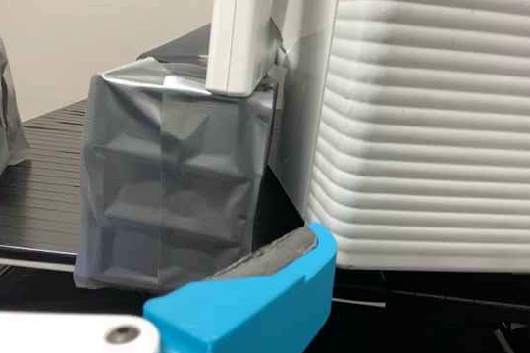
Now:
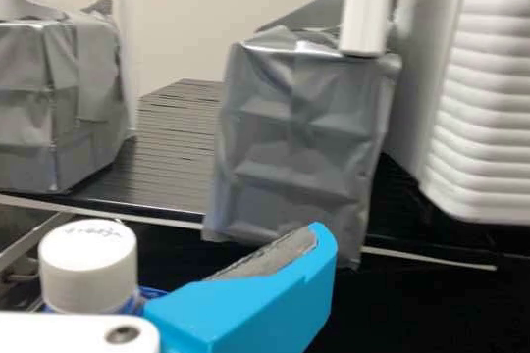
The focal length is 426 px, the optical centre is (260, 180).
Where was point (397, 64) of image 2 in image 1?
[269, 104]
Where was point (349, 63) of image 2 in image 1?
[220, 101]
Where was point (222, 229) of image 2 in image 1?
[96, 276]
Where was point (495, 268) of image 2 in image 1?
[384, 305]
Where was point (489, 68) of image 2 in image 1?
[353, 114]
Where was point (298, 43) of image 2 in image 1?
[167, 78]
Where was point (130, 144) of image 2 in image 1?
[19, 170]
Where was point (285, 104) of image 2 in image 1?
[154, 142]
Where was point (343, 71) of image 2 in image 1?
[213, 109]
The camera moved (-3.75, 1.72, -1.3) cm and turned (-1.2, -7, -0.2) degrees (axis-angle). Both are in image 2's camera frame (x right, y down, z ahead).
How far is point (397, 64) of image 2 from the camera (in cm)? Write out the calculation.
Same point in image 1: (269, 104)
Lens distortion: small
With the camera's turn undone = (269, 104) rotated by (1.2, 7, 0.2) degrees = (322, 94)
Disparity in x = 322 - 397 = -75 px
Pixels from centre = 322 - 260 = 62 px
Depth = (focal length · move right - pixels from centre · move ahead) / disparity = (426 · (-3.75) - 62 · (-1.3)) / (-75) = (-1597.5 - (-80.6)) / (-75) = -1516.9 / (-75) = 20.2 cm
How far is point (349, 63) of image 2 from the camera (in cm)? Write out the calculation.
Same point in image 1: (220, 101)
Lens distortion: small
With the camera's turn undone = (220, 101) rotated by (1.2, 7, 0.2) degrees = (272, 92)
Disparity in x = 272 - 349 = -77 px
Pixels from centre = 272 - 260 = 12 px
Depth = (focal length · move right - pixels from centre · move ahead) / disparity = (426 · (-3.75) - 12 · (-1.3)) / (-77) = (-1597.5 - (-15.6)) / (-77) = -1581.9 / (-77) = 20.5 cm
